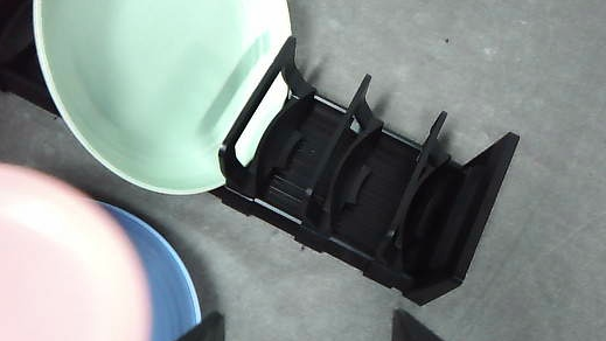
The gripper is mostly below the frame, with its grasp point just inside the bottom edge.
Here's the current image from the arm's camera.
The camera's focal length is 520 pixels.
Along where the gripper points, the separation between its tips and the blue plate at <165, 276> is 21.4 cm.
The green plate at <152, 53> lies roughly 28.2 cm from the fingertips.
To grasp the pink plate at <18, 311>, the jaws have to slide left.
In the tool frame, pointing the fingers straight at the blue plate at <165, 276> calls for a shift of 9.7 cm to the left and 10.5 cm down.
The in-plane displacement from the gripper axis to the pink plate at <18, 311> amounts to 16.0 cm to the left and 8.9 cm down.
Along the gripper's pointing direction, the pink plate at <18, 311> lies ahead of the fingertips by 14.6 cm.
